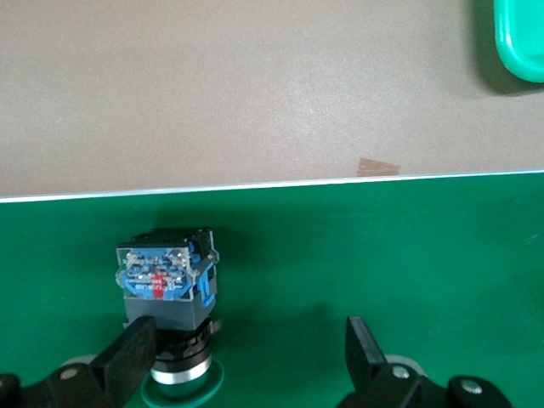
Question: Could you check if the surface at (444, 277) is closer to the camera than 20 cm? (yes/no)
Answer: Yes.

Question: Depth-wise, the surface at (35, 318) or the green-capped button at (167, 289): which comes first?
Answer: The green-capped button at (167, 289), I think.

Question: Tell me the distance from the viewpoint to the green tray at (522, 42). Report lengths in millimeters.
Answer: It's roughly 221 mm from the lens.

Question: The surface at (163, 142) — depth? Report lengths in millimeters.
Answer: Depth: 232 mm.

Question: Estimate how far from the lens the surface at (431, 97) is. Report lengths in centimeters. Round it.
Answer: I'd say 23 cm.

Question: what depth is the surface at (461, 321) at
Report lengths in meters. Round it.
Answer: Around 0.17 m.

